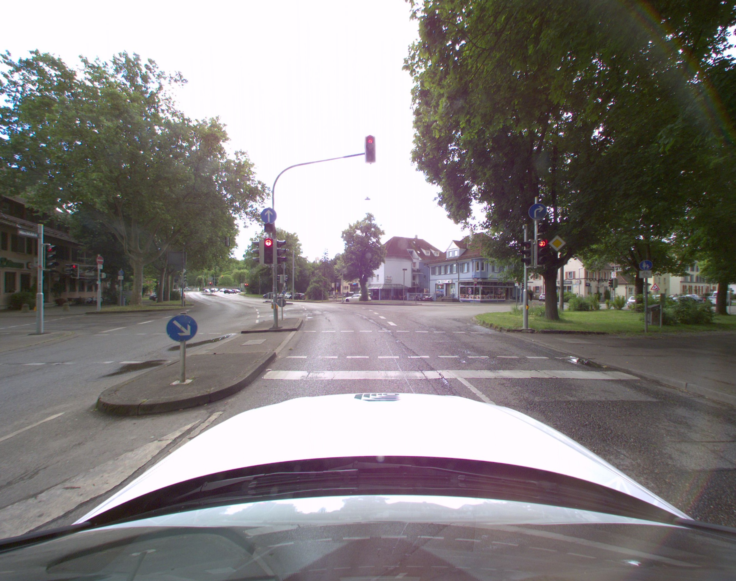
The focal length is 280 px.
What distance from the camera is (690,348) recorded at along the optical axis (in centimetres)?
767

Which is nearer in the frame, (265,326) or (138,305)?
(265,326)

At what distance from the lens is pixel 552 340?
8621mm

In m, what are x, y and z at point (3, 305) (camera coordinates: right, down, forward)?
(-27.60, 1.26, 20.56)

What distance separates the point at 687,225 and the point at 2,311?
46220 mm

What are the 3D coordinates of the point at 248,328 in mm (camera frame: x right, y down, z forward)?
(-4927, 1559, 10916)

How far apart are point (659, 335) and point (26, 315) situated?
113 feet

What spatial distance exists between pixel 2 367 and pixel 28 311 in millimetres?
21469

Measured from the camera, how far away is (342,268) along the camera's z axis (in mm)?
39738

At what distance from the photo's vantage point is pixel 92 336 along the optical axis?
1007 centimetres

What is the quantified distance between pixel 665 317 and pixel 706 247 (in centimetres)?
529

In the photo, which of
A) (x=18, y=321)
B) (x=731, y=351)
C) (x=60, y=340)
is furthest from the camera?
(x=18, y=321)

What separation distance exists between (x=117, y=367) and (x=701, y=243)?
25.1m

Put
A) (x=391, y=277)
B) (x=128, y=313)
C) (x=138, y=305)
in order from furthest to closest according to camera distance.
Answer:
(x=391, y=277) → (x=138, y=305) → (x=128, y=313)

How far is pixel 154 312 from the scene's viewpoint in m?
21.2

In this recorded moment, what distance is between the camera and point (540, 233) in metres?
14.3

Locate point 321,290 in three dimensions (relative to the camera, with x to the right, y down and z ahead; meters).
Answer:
(-8.13, 0.24, 43.61)

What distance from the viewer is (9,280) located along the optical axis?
21328mm

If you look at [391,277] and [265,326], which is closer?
[265,326]

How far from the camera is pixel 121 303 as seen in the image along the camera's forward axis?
23205mm

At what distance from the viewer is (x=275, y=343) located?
7704mm

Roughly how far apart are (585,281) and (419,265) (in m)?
30.4

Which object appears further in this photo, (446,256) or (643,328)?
(446,256)
